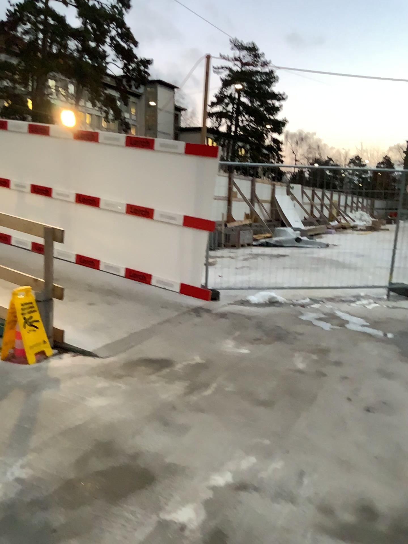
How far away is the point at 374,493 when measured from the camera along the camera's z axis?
2.38m

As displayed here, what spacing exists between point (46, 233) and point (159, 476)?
246cm

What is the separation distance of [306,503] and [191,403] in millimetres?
1186

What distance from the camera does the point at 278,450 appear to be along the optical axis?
106 inches

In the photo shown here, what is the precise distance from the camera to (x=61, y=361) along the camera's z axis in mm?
3910

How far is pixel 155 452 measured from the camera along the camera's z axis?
261 centimetres

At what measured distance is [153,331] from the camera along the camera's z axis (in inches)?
191

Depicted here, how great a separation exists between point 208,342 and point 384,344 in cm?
190

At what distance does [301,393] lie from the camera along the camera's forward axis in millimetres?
3531

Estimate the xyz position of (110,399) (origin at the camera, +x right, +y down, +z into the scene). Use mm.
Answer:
(-665, 959, 3242)

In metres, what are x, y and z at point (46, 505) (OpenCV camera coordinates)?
(-0.73, 1.12, 2.12)

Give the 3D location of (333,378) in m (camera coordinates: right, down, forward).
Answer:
(1.12, 0.96, 3.86)

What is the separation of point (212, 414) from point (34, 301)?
221 cm

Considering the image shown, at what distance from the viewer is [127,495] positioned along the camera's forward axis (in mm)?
2227

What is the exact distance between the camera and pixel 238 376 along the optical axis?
3805 millimetres

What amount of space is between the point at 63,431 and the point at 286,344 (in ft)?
8.55

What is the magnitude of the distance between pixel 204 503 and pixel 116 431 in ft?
2.72

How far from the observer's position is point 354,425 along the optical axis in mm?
3088
